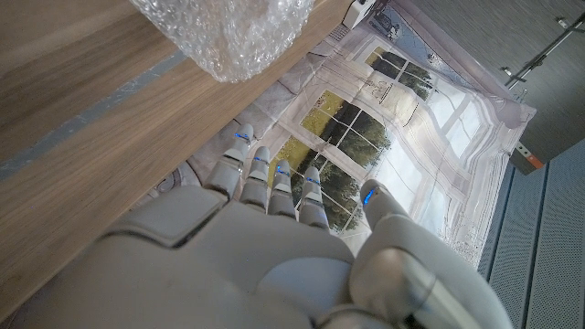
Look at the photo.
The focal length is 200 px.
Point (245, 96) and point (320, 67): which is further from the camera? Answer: point (320, 67)
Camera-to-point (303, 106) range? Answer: about 24.0 inches
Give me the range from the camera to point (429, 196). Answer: about 25.2 inches
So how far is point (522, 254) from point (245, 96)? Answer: about 67.4 inches
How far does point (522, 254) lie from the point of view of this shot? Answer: about 46.7 inches
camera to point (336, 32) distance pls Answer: about 29.9 inches
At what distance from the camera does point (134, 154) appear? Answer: about 13.2 inches
